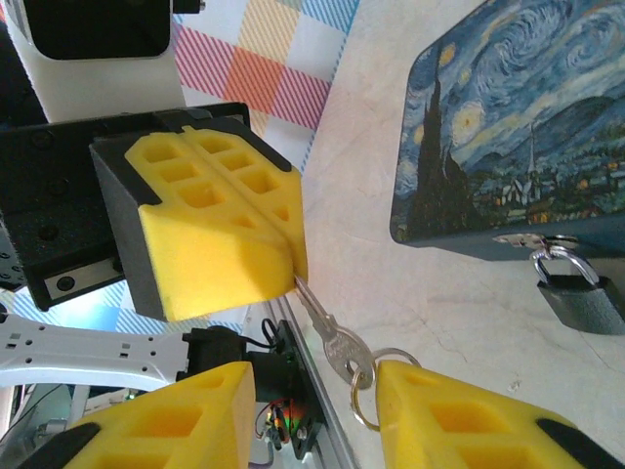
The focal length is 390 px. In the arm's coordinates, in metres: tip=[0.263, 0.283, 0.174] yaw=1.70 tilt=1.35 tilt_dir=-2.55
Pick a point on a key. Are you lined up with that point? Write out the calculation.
Key: pixel (337, 347)
Spot straight below the gripper: (335, 383)
Error right in the image ≈ 0.006 m
Error up in the image ≈ 0.007 m
Image right, in the arm's axes = (cos(yaw), sin(yaw)) = (cos(1.70), sin(1.70)) = (-0.129, 0.992)
Image up, in the arm's axes = (-sin(yaw), cos(yaw)) = (-0.992, -0.129)
Move = error right × image right + error up × image up = 0.006 × (-0.129, 0.992) + 0.007 × (-0.992, -0.129) = (-0.008, 0.005) m
Target = tip + move = (0.263, 0.283) + (-0.008, 0.005) = (0.255, 0.288) m
Length of the move = √((-0.008)² + 0.005²) = 0.009 m
Lined up (within 0.02 m)? 0.009 < 0.02, so yes
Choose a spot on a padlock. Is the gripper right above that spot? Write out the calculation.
Padlock: pixel (581, 301)
Spot straight below the gripper: (335, 383)
Error right in the image ≈ -0.003 m
Error up in the image ≈ 0.050 m
Image right, in the arm's axes = (cos(yaw), sin(yaw)) = (cos(1.70), sin(1.70)) = (-0.129, 0.992)
Image up, in the arm's axes = (-sin(yaw), cos(yaw)) = (-0.992, -0.129)
Move = error right × image right + error up × image up = -0.003 × (-0.129, 0.992) + 0.050 × (-0.992, -0.129) = (-0.049, -0.009) m
Target = tip + move = (0.263, 0.283) + (-0.049, -0.009) = (0.214, 0.274) m
Length of the move = √((-0.049)² + (-0.009)²) = 0.050 m
Lined up (within 0.02 m)? 0.050 ≥ 0.02, so no
